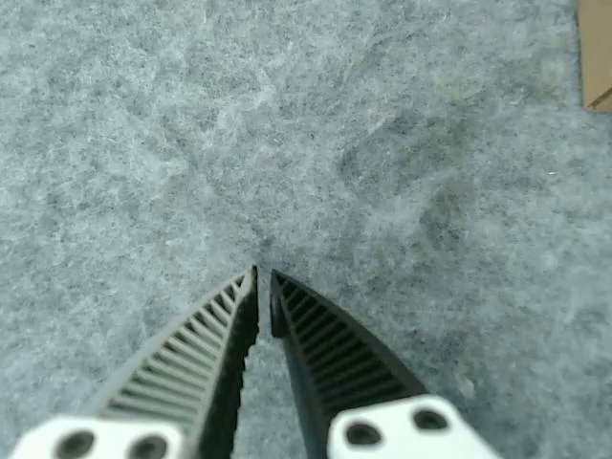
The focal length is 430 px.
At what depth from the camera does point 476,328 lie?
0.14 meters

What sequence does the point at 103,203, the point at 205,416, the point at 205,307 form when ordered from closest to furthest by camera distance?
the point at 205,416, the point at 205,307, the point at 103,203

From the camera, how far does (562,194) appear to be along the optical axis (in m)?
0.15

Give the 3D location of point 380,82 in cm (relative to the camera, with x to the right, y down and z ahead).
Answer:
(2.7, -5.5, 15.6)

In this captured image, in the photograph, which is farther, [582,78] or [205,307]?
[582,78]

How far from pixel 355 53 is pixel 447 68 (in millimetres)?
34

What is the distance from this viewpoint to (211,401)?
3.22 inches

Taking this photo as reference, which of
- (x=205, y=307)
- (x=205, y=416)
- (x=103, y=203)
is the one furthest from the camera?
(x=103, y=203)

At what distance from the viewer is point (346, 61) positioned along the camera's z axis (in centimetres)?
15.7

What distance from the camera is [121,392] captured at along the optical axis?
8.4cm

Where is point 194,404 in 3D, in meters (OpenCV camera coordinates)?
(-0.021, 0.032, 0.082)

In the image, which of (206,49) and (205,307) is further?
(206,49)

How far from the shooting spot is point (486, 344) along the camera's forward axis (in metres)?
0.14

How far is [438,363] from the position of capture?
0.445 ft

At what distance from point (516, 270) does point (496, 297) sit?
0.038ft

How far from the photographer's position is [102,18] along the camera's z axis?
163 millimetres

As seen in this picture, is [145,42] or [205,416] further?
[145,42]

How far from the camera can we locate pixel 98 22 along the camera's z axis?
6.39 inches

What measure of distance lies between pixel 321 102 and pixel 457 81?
4.9 cm

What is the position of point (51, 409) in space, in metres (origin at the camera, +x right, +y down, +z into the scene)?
(-0.079, 0.055, 0.135)

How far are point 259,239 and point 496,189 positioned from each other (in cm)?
8.2

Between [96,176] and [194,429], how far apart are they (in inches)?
4.21

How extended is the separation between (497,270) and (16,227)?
162 millimetres
